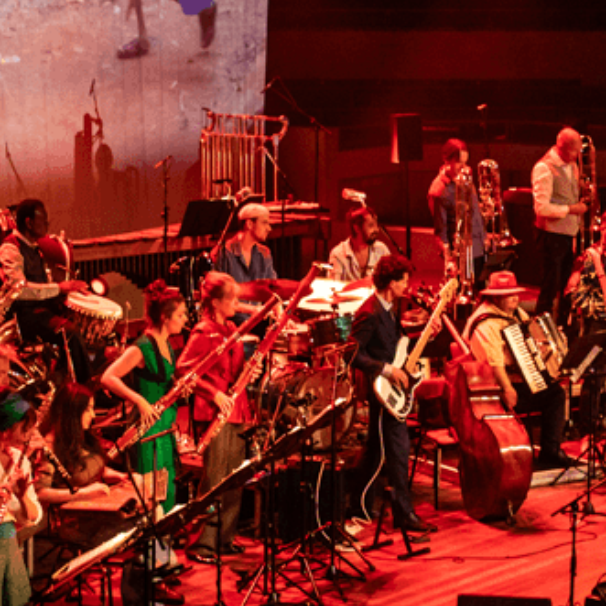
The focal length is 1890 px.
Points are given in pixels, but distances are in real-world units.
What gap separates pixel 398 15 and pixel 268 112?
291 cm

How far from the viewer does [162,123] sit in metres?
14.9

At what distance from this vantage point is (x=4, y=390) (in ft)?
23.5

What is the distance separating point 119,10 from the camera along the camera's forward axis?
1446cm

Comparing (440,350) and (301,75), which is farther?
(301,75)

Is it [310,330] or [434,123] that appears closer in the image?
[310,330]

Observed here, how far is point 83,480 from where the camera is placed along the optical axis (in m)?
8.12

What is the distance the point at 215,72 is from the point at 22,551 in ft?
26.5

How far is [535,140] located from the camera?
1582cm

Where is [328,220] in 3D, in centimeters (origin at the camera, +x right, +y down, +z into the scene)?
(19, -62, 1419)

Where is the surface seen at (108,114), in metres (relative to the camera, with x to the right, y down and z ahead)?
(-1.49, -1.45, 14.51)

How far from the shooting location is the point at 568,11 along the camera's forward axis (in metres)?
18.9

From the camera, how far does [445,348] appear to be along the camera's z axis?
1089 centimetres

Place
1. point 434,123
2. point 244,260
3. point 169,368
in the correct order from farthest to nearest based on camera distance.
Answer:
1. point 434,123
2. point 244,260
3. point 169,368

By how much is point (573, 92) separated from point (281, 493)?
925 cm

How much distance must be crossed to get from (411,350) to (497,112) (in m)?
7.39

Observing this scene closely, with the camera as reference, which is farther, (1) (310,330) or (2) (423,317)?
(2) (423,317)

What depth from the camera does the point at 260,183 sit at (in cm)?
1522

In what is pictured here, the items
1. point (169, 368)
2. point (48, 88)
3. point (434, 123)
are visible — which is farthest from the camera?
point (434, 123)

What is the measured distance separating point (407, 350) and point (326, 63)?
947cm

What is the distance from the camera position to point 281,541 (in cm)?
947

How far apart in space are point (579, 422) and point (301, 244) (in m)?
3.47

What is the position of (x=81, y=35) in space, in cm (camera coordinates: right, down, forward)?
(-167, -201, 1422)
